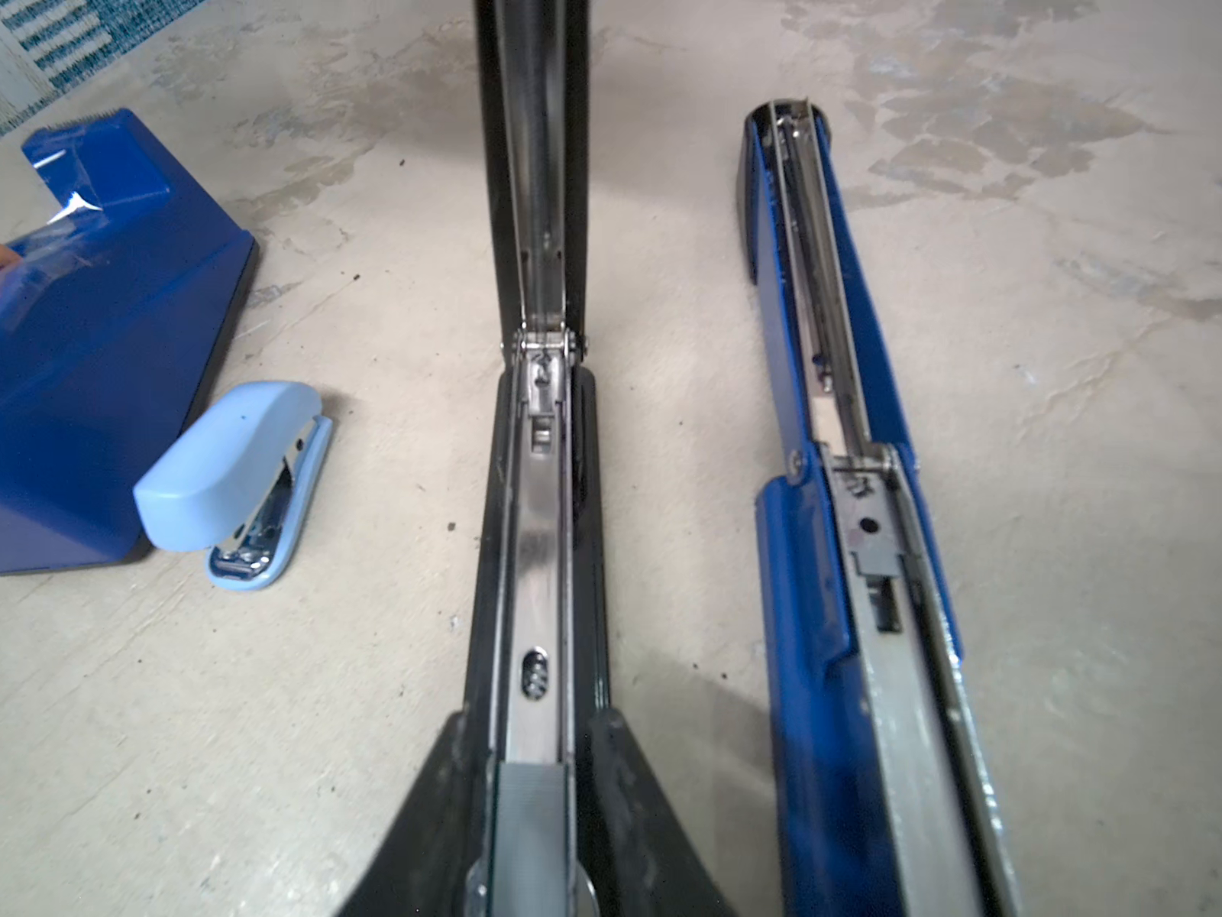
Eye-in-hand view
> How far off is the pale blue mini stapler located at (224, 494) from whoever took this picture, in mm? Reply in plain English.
From where the picture was taken, the pale blue mini stapler located at (224, 494) is about 137mm away.
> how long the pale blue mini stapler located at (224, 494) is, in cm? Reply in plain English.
End to end, the pale blue mini stapler located at (224, 494) spans about 5.6cm.
